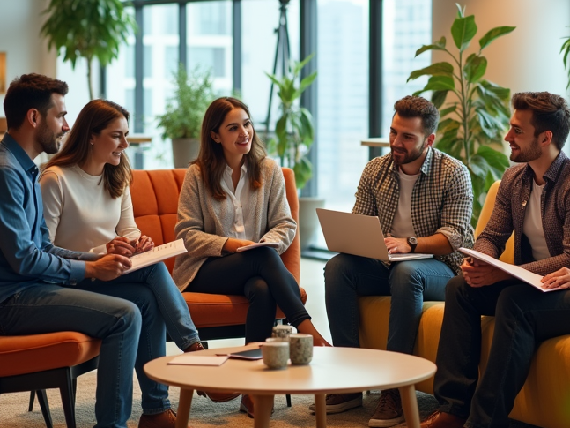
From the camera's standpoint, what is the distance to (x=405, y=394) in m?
3.18

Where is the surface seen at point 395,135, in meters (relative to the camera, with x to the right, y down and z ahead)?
(0.45, -0.32, 4.41)

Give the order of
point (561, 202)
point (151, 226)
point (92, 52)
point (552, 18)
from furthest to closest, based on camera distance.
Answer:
1. point (92, 52)
2. point (552, 18)
3. point (151, 226)
4. point (561, 202)

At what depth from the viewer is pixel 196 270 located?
14.3 feet

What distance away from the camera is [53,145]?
149 inches

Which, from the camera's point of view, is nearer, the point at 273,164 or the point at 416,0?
the point at 273,164

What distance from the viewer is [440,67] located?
6.10 metres

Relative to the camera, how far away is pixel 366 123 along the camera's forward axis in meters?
9.09

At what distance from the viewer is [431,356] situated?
4159mm

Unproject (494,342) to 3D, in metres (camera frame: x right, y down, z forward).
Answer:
(0.71, 0.43, 3.69)

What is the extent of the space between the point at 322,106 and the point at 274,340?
6321 millimetres

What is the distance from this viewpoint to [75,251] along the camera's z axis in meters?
4.02

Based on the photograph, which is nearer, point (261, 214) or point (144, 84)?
point (261, 214)

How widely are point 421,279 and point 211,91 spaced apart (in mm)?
6248

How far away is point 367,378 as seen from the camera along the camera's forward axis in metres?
3.05

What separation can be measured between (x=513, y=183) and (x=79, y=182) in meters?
1.65

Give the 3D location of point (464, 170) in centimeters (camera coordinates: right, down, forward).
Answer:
(73, -18, 443)

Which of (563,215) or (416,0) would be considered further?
(416,0)

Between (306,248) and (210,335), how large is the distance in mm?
4856

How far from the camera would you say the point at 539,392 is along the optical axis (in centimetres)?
373

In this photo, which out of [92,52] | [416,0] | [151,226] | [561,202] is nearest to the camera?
[561,202]

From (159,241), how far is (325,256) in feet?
13.9

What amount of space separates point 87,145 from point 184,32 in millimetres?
6990
